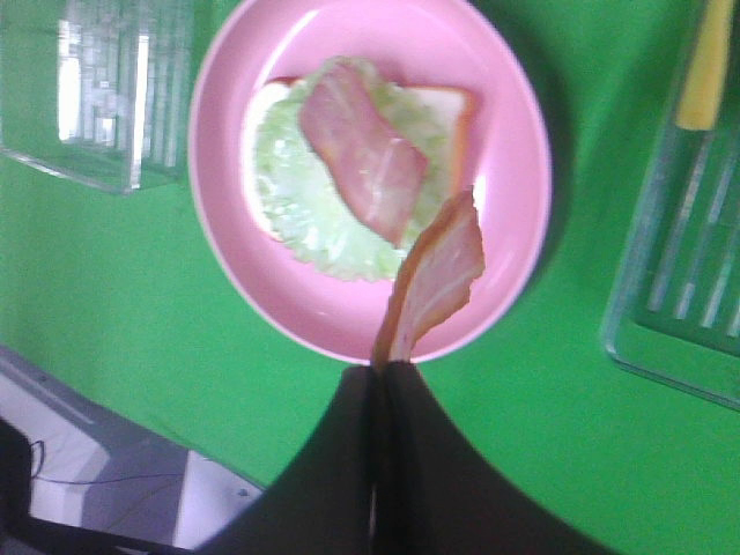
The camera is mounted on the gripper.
> Pick the nearer of the surface at (x=300, y=52) and the surface at (x=139, y=246).
the surface at (x=300, y=52)
> what depth is the surface at (x=47, y=326) at
Measure in centimeters.
approx. 48 centimeters
> Taking depth into account, what's the distance between the surface at (x=409, y=468) and the surface at (x=290, y=45)? Measure in centimeters.
approx. 28 centimeters
> Need depth of the surface at (x=409, y=468) from the camera. Measure in centimeters.
approx. 8 centimeters
> Distance, the surface at (x=300, y=52) to the surface at (x=561, y=174)? Measure in centimeters.
approx. 15 centimeters
> What's the camera depth reading for the surface at (x=238, y=133)? Measure in centimeters.
approx. 34 centimeters
> Give me the depth of the surface at (x=561, y=174). Measure in centimeters.
approx. 28 centimeters
> Depth to the surface at (x=290, y=45), please. Measure in centimeters.
approx. 32 centimeters
